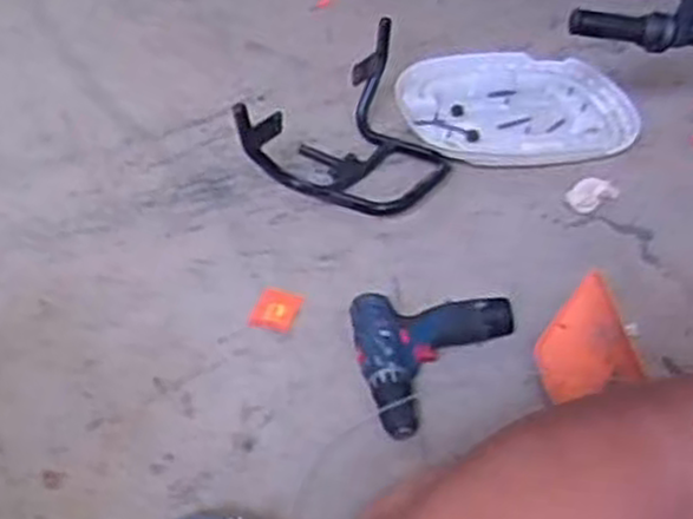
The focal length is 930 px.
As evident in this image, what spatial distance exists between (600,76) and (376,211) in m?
0.56

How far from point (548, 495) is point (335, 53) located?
4.508 ft

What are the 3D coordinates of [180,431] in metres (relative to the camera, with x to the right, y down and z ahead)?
(-0.177, 0.183, 0.991)

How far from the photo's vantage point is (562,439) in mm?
372

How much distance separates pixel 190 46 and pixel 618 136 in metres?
0.75

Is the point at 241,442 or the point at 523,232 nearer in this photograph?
the point at 241,442

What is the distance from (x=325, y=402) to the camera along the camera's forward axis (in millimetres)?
1047

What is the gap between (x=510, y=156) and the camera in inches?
55.37

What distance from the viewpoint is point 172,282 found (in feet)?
3.87

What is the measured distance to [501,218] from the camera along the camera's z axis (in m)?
1.31

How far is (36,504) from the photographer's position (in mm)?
912

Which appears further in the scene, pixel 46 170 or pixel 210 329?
pixel 46 170

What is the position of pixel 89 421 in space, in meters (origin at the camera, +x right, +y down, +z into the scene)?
(-0.274, 0.173, 0.989)

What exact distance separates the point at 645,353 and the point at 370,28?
2.780 feet

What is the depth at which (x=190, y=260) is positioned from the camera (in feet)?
3.98

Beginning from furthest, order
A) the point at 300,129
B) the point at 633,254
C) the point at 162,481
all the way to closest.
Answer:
1. the point at 300,129
2. the point at 633,254
3. the point at 162,481

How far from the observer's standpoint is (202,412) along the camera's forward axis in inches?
39.85

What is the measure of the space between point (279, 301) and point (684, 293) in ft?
1.70

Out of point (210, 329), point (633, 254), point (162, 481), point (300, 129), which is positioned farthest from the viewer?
point (300, 129)

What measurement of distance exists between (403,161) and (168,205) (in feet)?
1.17

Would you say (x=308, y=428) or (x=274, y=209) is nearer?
(x=308, y=428)

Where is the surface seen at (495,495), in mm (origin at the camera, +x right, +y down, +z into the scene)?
(56, 89, 351)

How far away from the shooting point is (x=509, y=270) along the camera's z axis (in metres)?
1.24
